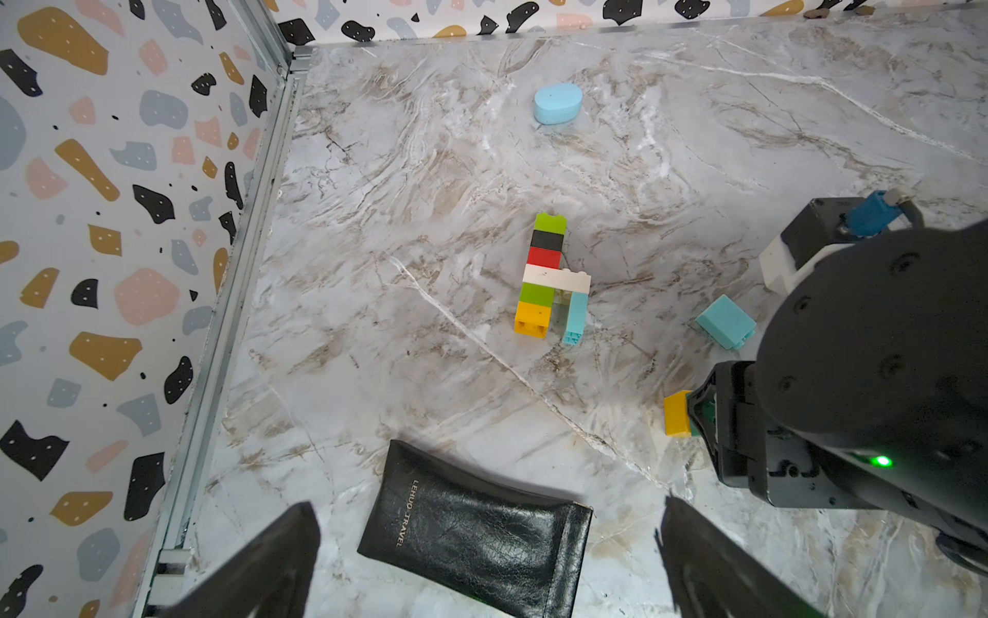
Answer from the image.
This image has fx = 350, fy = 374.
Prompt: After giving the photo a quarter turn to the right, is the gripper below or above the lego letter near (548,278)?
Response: above

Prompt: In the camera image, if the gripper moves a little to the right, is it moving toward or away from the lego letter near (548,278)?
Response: toward

